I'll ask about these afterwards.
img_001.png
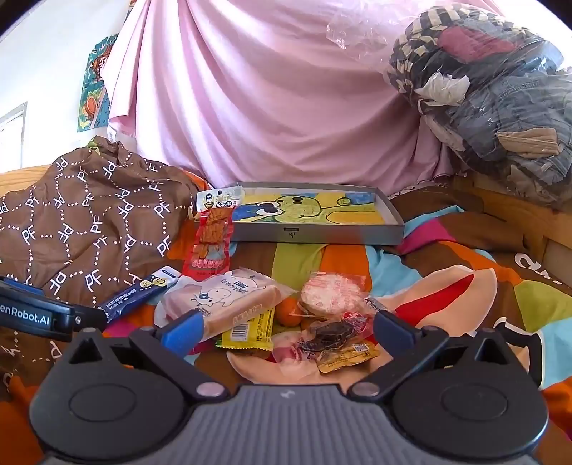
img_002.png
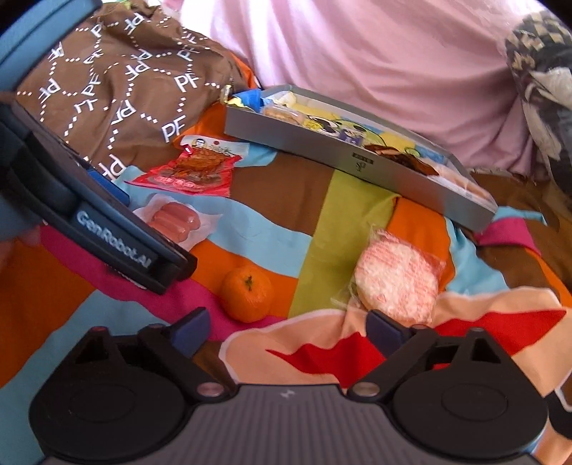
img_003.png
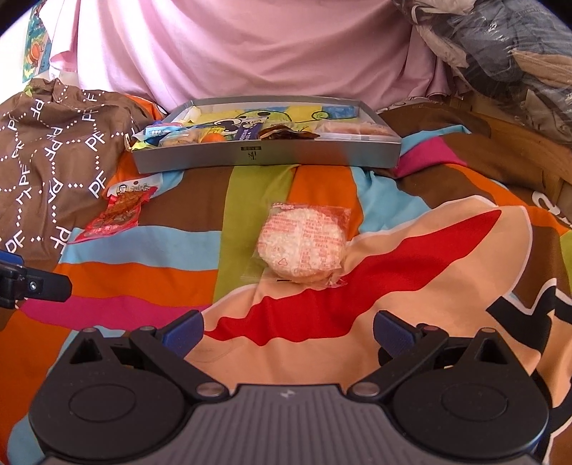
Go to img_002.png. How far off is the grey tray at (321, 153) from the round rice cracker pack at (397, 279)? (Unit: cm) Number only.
15.9
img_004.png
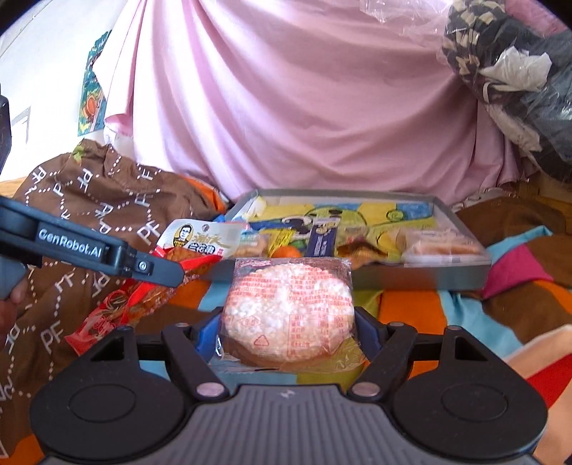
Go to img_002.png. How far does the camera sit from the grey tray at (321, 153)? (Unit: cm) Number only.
27.4
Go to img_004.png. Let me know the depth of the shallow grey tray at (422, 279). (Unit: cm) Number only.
24.7
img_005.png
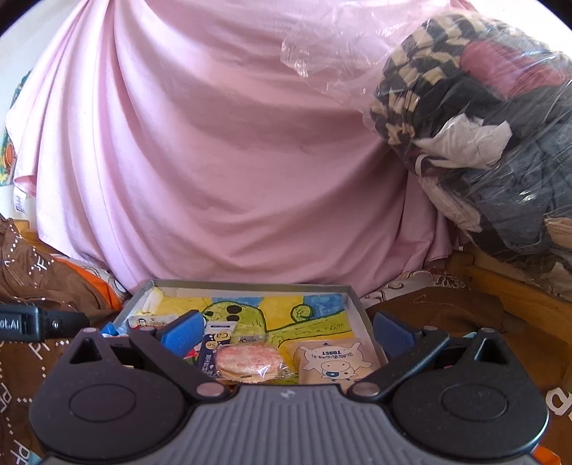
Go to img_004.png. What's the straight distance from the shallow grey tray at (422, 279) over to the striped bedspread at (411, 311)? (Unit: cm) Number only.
3.7
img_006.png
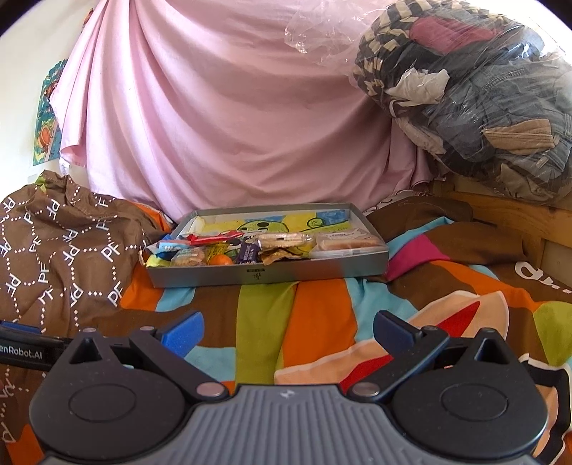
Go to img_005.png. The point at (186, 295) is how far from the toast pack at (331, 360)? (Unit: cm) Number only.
28.3
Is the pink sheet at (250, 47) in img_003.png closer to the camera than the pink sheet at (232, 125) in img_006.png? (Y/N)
Y
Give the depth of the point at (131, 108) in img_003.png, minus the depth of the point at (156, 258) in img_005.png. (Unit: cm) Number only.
-9.2
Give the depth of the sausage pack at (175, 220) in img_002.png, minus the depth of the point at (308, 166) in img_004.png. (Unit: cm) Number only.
-28.7
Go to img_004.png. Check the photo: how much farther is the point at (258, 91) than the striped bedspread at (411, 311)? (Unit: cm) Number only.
23.6
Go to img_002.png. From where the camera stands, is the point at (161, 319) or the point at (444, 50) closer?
point at (161, 319)
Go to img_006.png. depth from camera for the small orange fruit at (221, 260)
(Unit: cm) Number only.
35.4
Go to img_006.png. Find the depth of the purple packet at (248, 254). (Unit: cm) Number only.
41.1
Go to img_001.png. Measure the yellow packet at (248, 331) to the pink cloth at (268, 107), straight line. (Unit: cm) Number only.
54.8
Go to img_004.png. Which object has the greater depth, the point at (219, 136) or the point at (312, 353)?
point at (219, 136)
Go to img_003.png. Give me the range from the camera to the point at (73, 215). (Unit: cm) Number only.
25.3
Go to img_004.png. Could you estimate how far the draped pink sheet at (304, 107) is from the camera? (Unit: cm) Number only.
45.7
